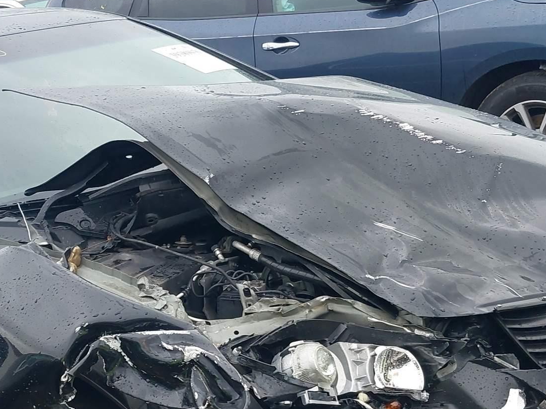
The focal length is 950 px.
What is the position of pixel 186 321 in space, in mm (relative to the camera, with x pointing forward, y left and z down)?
(2240, 205, 276)

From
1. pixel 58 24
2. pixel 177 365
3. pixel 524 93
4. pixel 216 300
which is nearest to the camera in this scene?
pixel 177 365

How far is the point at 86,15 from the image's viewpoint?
160 inches

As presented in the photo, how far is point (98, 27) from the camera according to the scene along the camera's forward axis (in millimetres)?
3936

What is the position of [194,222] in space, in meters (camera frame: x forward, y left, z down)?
(2.95, 0.24, 0.06)

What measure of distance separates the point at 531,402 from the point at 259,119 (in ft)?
3.87

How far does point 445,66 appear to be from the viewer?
5.89m

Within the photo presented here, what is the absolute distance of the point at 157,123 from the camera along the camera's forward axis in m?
2.68

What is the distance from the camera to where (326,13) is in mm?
6240

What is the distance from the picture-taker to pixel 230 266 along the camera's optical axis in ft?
8.66

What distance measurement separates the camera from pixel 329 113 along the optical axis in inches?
121

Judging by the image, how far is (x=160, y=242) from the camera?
2.89 metres

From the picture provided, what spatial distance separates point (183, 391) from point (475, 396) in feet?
2.14

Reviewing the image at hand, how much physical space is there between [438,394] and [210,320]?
574 mm

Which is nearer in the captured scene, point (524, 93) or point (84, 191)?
point (84, 191)

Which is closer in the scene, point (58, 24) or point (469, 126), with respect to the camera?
point (469, 126)

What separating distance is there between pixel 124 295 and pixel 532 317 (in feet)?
3.21

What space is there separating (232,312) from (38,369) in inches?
20.5

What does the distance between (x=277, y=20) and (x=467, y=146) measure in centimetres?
357

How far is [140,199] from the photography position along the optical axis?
3.00 metres

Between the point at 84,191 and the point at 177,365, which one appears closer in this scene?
the point at 177,365

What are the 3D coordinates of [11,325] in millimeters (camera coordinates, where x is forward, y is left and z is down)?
(2303, 648, 299)

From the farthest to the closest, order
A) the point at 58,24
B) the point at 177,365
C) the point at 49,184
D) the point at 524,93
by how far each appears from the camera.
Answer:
1. the point at 524,93
2. the point at 58,24
3. the point at 49,184
4. the point at 177,365
